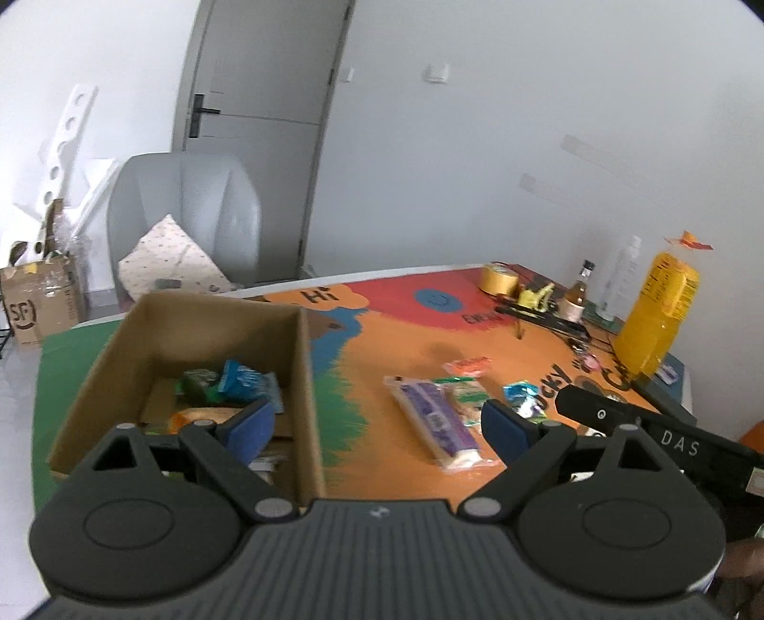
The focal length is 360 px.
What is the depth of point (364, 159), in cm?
164.9
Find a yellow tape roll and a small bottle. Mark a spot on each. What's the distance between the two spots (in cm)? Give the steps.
Yellow tape roll: at (497, 278), depth: about 73.1 cm
Small bottle: at (571, 304), depth: about 67.9 cm
Difference across the image: about 16.6 cm
Depth difference = 73.1 - 67.9 = 5.2 cm
Distance = sqrt(difference across the image^2 + depth difference^2) = sqrt(16.6^2 + 5.2^2) = 17.4 cm
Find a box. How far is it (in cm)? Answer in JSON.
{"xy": [173, 332], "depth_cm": 29.8}
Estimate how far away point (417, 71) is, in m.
1.283
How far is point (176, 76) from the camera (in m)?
1.218
